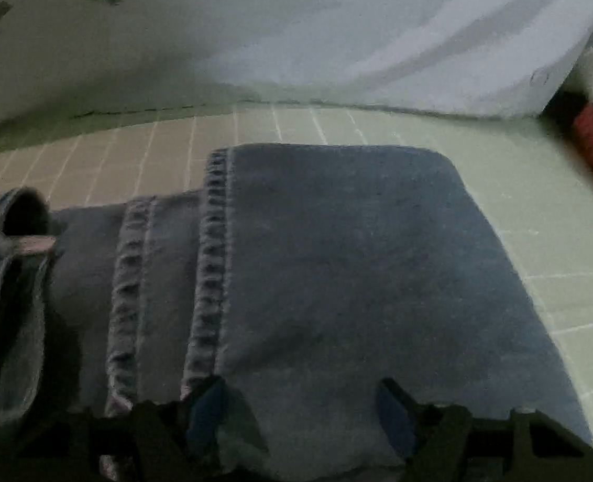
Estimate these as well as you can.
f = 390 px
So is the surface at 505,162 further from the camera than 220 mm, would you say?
yes
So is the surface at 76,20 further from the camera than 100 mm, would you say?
yes
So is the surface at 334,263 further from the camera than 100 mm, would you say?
yes
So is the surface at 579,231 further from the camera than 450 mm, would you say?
no
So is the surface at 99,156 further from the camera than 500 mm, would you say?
no
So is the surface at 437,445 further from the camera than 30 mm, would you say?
yes
